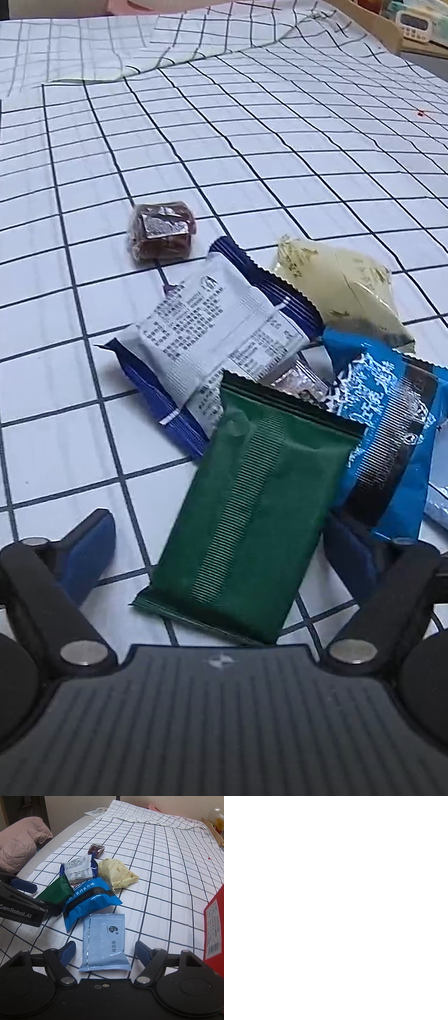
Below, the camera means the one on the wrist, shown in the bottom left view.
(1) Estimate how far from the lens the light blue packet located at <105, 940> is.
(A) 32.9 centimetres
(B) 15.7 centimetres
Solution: B
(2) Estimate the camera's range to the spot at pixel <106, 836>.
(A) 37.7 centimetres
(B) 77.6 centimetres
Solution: A
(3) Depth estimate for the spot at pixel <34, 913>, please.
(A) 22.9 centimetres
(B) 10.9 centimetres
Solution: B
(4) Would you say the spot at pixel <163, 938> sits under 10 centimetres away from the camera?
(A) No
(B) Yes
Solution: A
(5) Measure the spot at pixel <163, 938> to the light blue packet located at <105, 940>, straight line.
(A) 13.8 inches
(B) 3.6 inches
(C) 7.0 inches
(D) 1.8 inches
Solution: B
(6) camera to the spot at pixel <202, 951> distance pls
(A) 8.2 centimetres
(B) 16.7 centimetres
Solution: B
